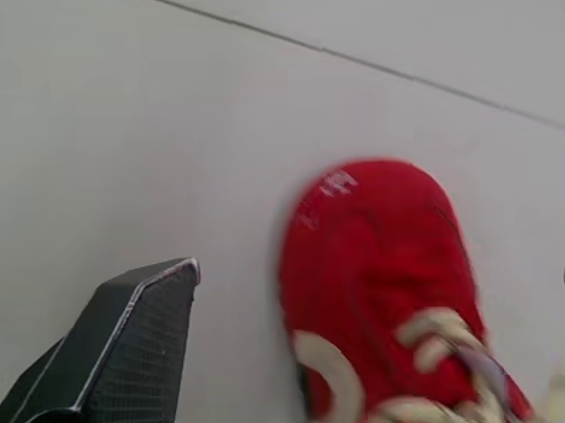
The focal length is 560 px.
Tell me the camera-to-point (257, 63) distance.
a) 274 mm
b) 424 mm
a

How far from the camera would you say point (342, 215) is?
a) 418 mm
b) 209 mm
b

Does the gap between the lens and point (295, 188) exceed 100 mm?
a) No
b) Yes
b

